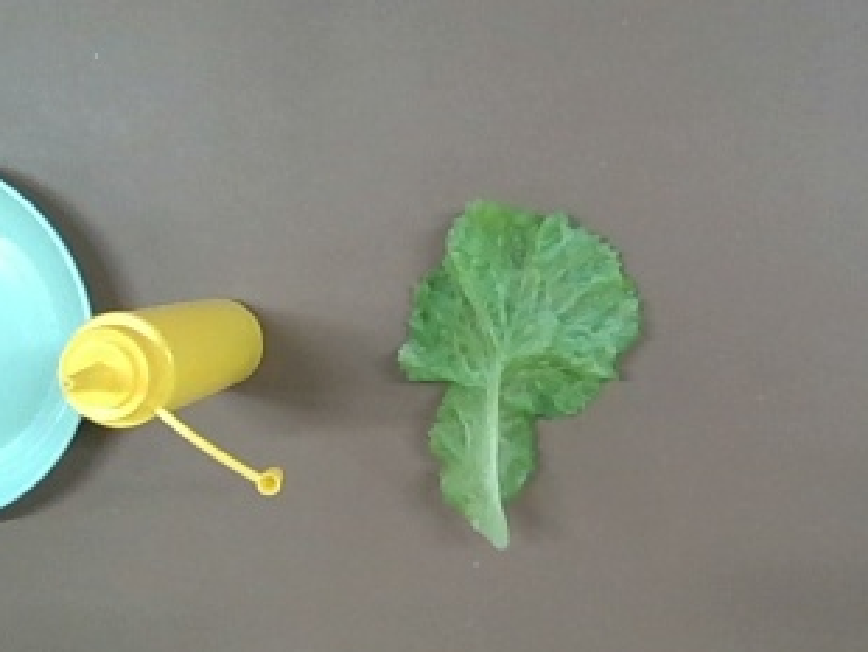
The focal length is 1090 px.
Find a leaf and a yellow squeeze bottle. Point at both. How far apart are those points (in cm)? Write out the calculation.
Leaf: at (525, 320), depth: about 55.2 cm
Yellow squeeze bottle: at (138, 365), depth: about 43.5 cm
Gap across the image: about 15.7 cm
Depth gap = 55.2 - 43.5 = 11.7 cm
Total distance = sqrt(gap across the image^2 + depth gap^2) = sqrt(15.7^2 + 11.7^2) = 19.6 cm
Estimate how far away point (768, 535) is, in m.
0.572
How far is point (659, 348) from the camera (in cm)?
56.7
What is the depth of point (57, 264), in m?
0.566
